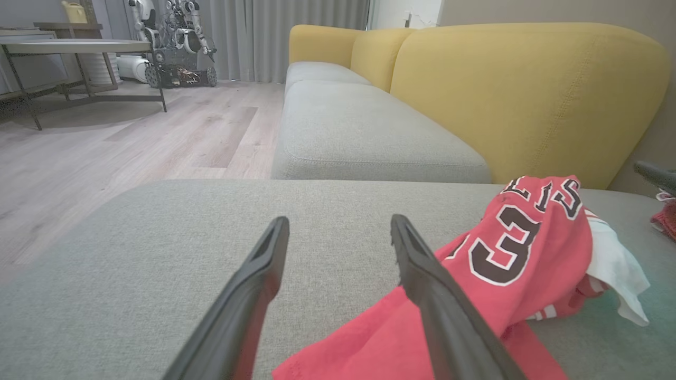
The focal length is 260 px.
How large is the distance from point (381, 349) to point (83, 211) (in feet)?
3.737

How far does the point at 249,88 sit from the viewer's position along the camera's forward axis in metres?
2.899

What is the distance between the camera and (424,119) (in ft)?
2.972

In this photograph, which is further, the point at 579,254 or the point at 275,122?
the point at 275,122

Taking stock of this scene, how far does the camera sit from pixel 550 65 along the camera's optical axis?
0.568 metres

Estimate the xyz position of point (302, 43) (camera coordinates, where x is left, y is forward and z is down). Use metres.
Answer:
(0.352, 2.517, -1.571)

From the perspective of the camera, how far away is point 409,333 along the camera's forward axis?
0.536 ft

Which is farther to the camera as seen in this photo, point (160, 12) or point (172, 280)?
point (160, 12)

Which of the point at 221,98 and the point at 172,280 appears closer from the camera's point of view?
the point at 172,280

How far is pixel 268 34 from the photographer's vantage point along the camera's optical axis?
3145mm

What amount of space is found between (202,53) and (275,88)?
85.1 cm

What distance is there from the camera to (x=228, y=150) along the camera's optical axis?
138.7 cm

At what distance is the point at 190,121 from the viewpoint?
5.771 ft

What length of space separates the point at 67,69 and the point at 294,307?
2.918 meters

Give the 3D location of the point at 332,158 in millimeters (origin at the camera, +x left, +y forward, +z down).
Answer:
(13, 594, -101)

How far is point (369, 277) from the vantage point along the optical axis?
24.0 cm

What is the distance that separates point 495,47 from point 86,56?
3141 mm
